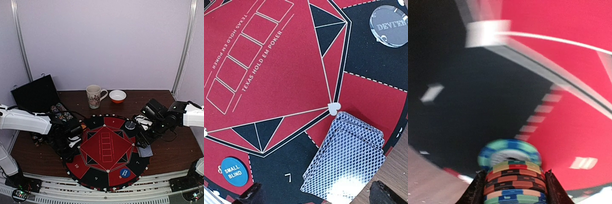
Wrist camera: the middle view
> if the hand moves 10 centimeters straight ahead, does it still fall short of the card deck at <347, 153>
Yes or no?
No
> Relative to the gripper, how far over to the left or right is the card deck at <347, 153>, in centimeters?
3 right
